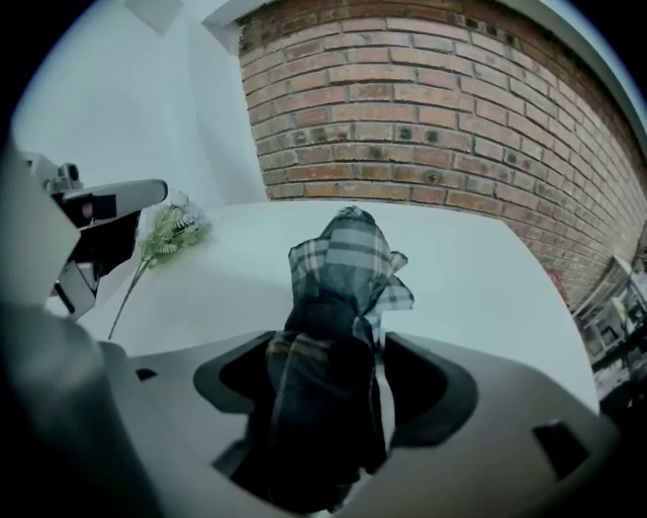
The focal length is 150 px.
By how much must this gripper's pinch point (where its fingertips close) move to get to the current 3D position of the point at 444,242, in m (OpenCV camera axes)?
(0.174, -0.074, 0.081)

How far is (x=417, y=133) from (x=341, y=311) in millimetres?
504

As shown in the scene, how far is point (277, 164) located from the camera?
488 millimetres

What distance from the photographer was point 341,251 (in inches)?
4.12

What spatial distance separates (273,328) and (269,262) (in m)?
0.091

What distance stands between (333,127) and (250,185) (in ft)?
1.143

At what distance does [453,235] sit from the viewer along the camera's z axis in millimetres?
197

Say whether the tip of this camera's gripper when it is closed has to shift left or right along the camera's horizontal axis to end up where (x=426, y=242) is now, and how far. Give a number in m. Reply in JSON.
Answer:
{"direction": "right", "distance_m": 0.144}

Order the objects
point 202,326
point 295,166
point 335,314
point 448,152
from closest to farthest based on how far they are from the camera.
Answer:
point 335,314 → point 202,326 → point 448,152 → point 295,166

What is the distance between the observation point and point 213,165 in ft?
1.154

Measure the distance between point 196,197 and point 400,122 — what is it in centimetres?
61.0

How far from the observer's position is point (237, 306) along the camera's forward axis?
0.467ft

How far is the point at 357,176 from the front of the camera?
1.480 ft

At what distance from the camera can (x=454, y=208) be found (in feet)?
1.352

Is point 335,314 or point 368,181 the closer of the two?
point 335,314

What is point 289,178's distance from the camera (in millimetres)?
514

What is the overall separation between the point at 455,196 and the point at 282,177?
603 millimetres

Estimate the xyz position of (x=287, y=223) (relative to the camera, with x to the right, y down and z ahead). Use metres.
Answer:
(-0.073, -0.061, 0.266)

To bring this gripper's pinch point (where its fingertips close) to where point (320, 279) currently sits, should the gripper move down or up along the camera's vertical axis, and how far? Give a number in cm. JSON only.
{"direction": "up", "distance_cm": 3.8}

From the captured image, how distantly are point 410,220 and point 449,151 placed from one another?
12.98 inches

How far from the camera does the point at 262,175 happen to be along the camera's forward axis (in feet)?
1.737

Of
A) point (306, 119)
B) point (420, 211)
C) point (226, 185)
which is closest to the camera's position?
point (420, 211)

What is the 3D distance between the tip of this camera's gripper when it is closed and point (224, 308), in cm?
10.9

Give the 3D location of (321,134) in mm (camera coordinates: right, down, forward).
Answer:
(-18, -377, 392)

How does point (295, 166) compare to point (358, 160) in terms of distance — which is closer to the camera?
point (358, 160)

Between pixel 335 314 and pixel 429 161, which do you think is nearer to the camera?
pixel 335 314

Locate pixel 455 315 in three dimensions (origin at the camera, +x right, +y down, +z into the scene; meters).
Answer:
(0.117, 0.053, 0.111)
